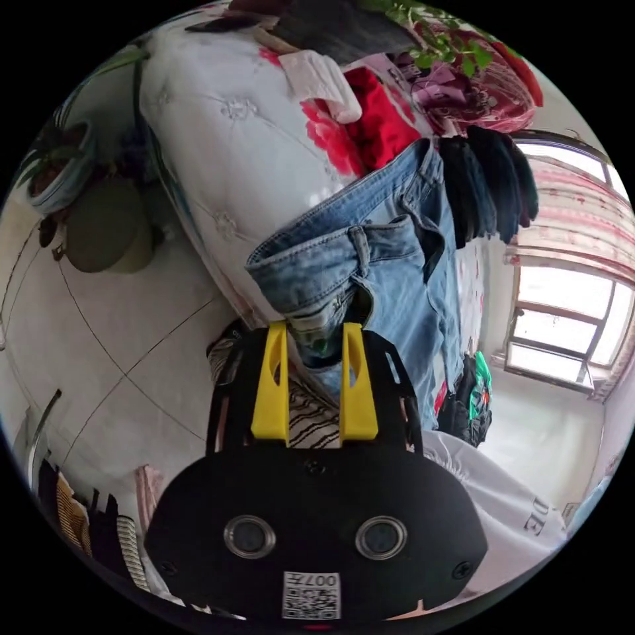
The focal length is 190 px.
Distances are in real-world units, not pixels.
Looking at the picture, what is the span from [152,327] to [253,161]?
2.766ft

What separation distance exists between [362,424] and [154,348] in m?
0.92

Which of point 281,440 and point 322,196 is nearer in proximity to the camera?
point 281,440

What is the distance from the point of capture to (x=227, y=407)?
68 mm

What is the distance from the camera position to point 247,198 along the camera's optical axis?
0.417 feet

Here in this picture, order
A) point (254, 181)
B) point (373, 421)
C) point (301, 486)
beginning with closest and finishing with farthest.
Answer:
point (301, 486)
point (373, 421)
point (254, 181)

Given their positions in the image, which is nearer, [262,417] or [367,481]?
[367,481]

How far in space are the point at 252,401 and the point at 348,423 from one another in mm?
40

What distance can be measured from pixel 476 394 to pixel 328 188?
4.145 ft

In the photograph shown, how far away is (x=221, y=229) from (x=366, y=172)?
0.623 feet

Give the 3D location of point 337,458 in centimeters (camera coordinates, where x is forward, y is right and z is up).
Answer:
(4.8, 0.6, -4.2)

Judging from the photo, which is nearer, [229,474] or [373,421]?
[229,474]

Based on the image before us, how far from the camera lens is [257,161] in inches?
4.50

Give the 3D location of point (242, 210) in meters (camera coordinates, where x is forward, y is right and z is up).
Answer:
(0.132, -0.064, 0.094)

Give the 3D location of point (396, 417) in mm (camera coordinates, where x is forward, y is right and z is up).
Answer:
(66, 31, -38)

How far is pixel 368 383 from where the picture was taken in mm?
80

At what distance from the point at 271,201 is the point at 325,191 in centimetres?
5.7

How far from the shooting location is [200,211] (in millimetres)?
144

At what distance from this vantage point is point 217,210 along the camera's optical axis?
135 millimetres

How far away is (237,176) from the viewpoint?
0.12 m

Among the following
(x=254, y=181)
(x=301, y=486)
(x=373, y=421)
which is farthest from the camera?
(x=254, y=181)

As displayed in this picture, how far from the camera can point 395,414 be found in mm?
67

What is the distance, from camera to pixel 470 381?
2.779 ft
